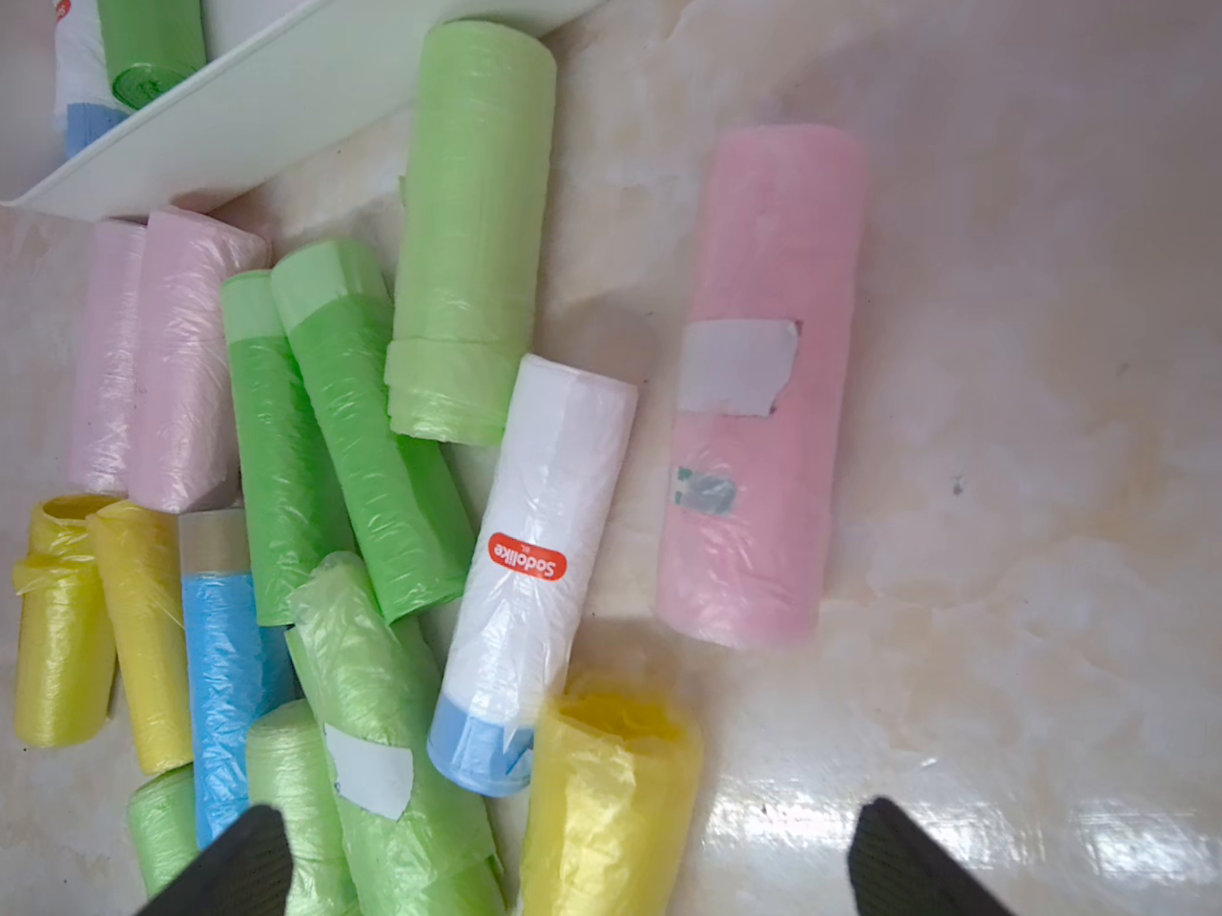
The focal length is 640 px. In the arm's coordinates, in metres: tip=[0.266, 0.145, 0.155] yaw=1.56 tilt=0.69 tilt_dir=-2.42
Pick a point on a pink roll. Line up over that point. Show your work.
Pink roll: at (747, 530)
Going straight down, the gripper lands at: (763, 647)
Error right in the picture: about 0.007 m, after correcting for the viewing angle (in raw pixels, the point is left of the landing spot)
Error up in the picture: about 0.040 m
Picture right, in the arm's axes = (cos(yaw), sin(yaw)) = (cos(1.56), sin(1.56)) = (0.011, 1.000)
Picture up, in the arm's axes = (-sin(yaw), cos(yaw)) = (-1.000, 0.011)
Move = error right * picture right + error up * picture up = 0.007 * (0.011, 1.000) + 0.040 * (-1.000, 0.011) = (-0.040, 0.007) m
Goal = tip + move = (0.266, 0.145) + (-0.040, 0.007) = (0.226, 0.152) m
Distance to move = sqrt((-0.040)^2 + 0.007^2) = 0.041 m
Lined up already (within 0.02 m)? 0.041 >= 0.02, so no
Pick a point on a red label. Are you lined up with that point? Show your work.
Red label: at (511, 554)
Going straight down, the gripper lands at: (763, 647)
Error right in the picture: about -0.073 m
Error up in the picture: about 0.029 m
Picture right, in the arm's axes = (cos(yaw), sin(yaw)) = (cos(1.56), sin(1.56)) = (0.011, 1.000)
Picture up, in the arm's axes = (-sin(yaw), cos(yaw)) = (-1.000, 0.011)
Move = error right * picture right + error up * picture up = -0.073 * (0.011, 1.000) + 0.029 * (-1.000, 0.011) = (-0.030, -0.073) m
Goal = tip + move = (0.266, 0.145) + (-0.030, -0.073) = (0.236, 0.072) m
Distance to move = sqrt((-0.030)^2 + (-0.073)^2) = 0.079 m
Lined up (within 0.02 m)? 0.079 >= 0.02, so no
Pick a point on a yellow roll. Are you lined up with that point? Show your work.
Yellow roll: at (619, 749)
Going straight down, the gripper lands at: (763, 647)
Error right in the picture: about -0.035 m
Error up in the picture: about -0.025 m
Picture right, in the arm's axes = (cos(yaw), sin(yaw)) = (cos(1.56), sin(1.56)) = (0.011, 1.000)
Picture up, in the arm's axes = (-sin(yaw), cos(yaw)) = (-1.000, 0.011)
Move = error right * picture right + error up * picture up = -0.035 * (0.011, 1.000) + (-0.025) * (-1.000, 0.011) = (0.025, -0.035) m
Goal = tip + move = (0.266, 0.145) + (0.025, -0.035) = (0.291, 0.110) m
Distance to move = sqrt(0.025^2 + (-0.035)^2) = 0.043 m
Lined up (within 0.02 m)? 0.043 >= 0.02, so no
